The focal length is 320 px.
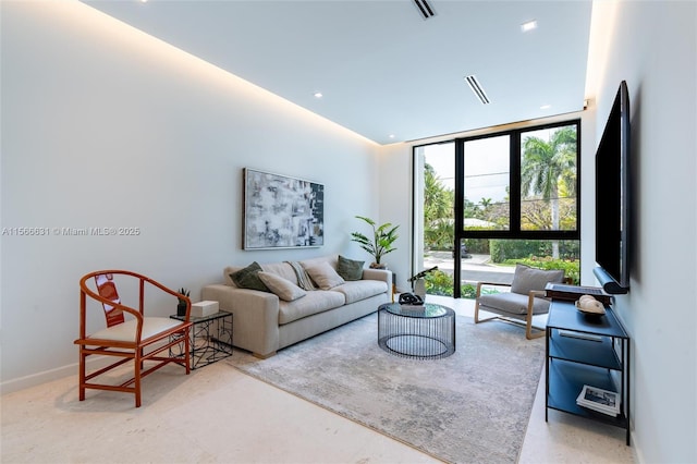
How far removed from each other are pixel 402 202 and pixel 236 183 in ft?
11.0

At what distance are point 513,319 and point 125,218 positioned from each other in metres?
4.65

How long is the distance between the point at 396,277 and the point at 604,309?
154 inches

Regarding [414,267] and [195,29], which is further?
[414,267]

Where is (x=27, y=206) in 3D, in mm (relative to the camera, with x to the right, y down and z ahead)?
(-2460, -196, 2418)

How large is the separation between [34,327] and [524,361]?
418cm

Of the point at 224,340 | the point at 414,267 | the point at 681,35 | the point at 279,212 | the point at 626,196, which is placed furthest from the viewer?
the point at 414,267

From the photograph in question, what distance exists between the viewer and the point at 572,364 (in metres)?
2.57

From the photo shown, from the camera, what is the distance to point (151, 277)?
10.2ft

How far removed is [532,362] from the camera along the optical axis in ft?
9.70

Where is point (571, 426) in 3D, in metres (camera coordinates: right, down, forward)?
(1.40, 1.22, 1.98)

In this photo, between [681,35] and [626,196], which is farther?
[626,196]

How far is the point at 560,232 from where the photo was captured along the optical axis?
4.76 metres

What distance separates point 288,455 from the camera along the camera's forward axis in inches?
67.3

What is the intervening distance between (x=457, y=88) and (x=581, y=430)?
3.43m

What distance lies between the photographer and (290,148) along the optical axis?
15.0 ft

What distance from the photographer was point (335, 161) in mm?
5441

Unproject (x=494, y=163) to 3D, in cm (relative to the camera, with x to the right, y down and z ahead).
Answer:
(247, -115, 532)

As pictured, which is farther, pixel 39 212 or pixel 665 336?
pixel 39 212

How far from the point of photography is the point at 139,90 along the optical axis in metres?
3.02

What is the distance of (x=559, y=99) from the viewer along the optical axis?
13.2ft

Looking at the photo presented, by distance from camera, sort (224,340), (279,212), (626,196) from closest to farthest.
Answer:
(626,196) < (224,340) < (279,212)

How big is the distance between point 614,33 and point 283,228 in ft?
12.8
